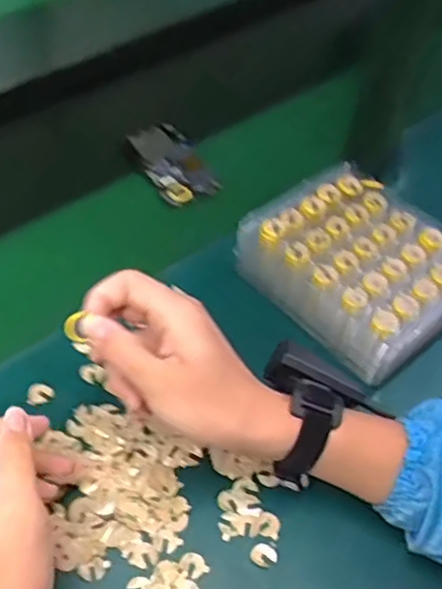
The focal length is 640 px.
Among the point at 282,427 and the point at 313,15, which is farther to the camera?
the point at 313,15

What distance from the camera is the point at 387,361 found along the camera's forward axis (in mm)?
510

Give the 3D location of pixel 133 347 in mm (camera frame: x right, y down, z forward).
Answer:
(-55, 34, 399)

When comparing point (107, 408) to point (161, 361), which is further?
point (107, 408)

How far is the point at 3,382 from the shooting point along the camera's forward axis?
0.500m

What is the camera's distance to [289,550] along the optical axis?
1.436ft

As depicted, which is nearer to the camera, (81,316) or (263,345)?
(81,316)

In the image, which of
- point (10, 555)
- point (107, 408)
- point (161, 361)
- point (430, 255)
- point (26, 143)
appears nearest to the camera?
point (10, 555)

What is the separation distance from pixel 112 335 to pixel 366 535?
228mm

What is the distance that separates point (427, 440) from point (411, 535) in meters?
0.074

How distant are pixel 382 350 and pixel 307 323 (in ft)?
0.236

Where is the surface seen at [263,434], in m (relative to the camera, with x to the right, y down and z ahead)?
(0.027, 0.089, 0.400)

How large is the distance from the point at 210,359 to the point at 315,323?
0.164 m

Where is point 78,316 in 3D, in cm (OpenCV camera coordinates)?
(-9.0, 1.5, 40.6)

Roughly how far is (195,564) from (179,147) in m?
0.459

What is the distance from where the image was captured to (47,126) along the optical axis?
29.69 inches

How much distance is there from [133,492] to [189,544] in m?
0.055

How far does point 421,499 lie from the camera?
41.0cm

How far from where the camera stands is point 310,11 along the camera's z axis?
41.46 inches

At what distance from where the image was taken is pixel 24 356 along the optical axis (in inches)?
20.06

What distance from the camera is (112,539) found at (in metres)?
0.432

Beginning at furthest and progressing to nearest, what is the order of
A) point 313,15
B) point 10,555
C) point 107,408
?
1. point 313,15
2. point 107,408
3. point 10,555

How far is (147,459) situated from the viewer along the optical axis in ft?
1.558
